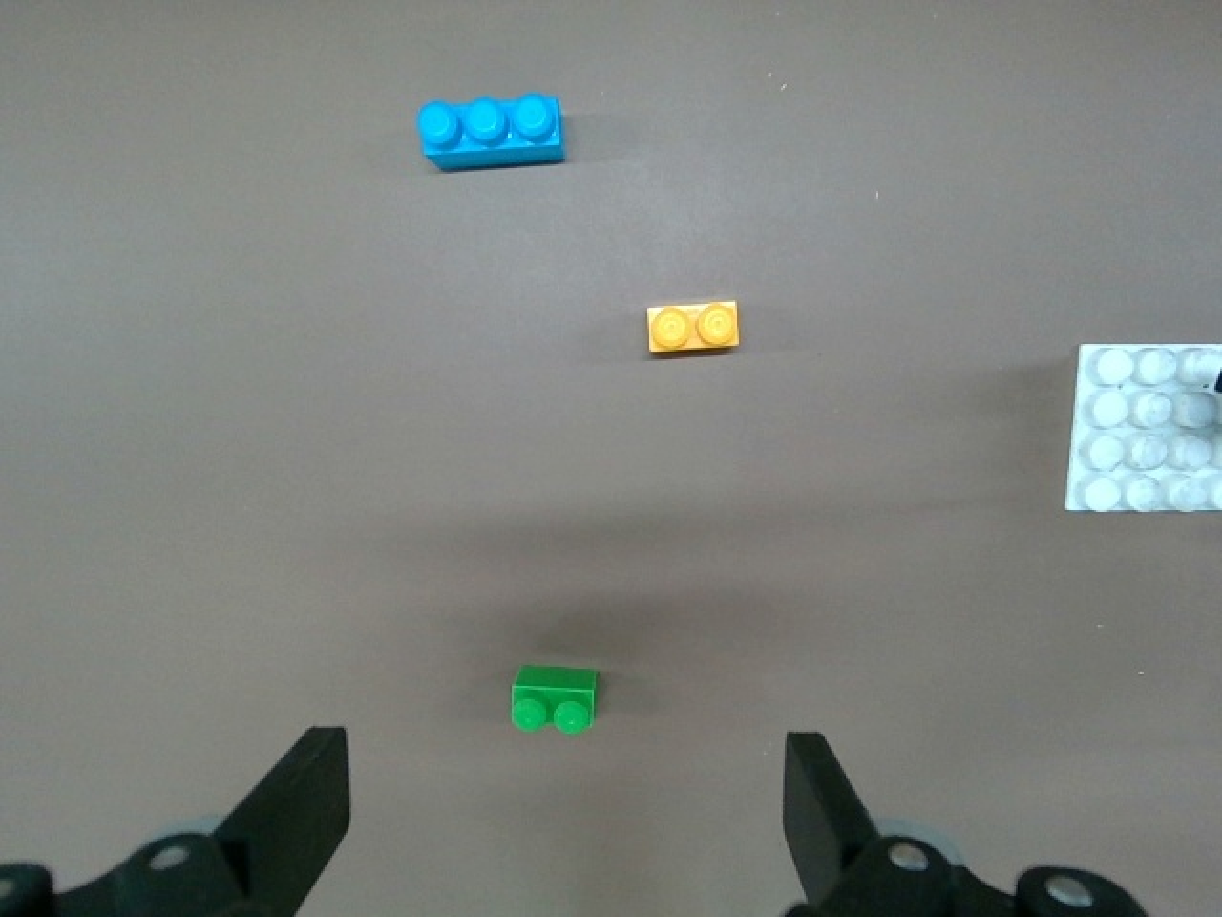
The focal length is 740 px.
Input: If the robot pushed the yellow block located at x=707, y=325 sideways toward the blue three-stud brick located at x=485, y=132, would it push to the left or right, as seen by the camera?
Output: Left
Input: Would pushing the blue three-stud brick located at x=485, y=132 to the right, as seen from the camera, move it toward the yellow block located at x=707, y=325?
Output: Yes
